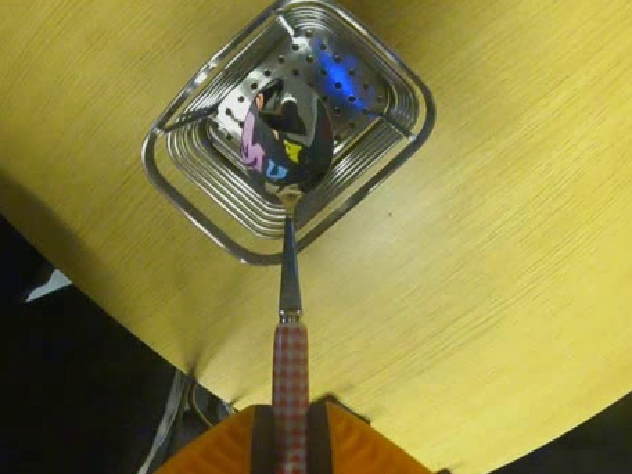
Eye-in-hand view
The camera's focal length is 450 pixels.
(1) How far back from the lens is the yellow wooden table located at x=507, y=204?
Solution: Approximately 25 cm.
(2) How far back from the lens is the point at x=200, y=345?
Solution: Approximately 30 cm.
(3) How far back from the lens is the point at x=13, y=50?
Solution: Approximately 22 cm.
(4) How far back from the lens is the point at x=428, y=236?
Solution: Approximately 26 cm.
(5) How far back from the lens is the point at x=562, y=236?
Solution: Approximately 26 cm.
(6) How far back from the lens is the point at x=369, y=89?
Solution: Approximately 22 cm.
